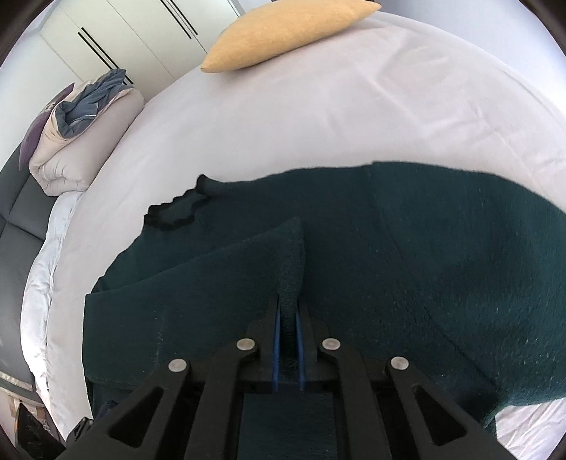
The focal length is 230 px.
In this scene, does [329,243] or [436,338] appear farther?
[329,243]

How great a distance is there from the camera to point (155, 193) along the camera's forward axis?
307 mm

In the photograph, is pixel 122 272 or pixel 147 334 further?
pixel 122 272

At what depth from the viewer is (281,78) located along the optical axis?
1.067ft

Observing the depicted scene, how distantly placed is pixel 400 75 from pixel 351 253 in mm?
262

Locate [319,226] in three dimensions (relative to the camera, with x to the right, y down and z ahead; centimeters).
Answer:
(2.3, -0.2, 14.3)

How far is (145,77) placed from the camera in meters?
1.334

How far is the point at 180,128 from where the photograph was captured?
0.402 meters

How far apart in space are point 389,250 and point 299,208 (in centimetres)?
6.9

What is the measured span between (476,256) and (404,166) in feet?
0.260

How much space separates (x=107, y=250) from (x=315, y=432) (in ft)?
1.355

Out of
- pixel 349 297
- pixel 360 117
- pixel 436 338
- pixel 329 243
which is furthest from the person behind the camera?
pixel 360 117

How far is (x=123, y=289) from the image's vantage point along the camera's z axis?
184 mm

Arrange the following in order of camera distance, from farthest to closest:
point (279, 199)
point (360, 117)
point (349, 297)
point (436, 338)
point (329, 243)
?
point (360, 117) > point (279, 199) > point (329, 243) > point (349, 297) > point (436, 338)

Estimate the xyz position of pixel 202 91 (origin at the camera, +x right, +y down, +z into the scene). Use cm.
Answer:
(-21.9, -38.0, 49.9)

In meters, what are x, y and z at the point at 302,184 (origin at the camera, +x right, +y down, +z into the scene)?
(0.015, -0.035, 0.169)

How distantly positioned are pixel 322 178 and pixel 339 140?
6.1 centimetres

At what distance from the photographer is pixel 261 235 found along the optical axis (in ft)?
0.504

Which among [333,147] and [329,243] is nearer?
[329,243]

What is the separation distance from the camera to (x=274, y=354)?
7.3cm

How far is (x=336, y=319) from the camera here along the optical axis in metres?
0.108

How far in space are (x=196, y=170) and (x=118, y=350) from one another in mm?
239

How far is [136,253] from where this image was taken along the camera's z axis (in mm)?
226
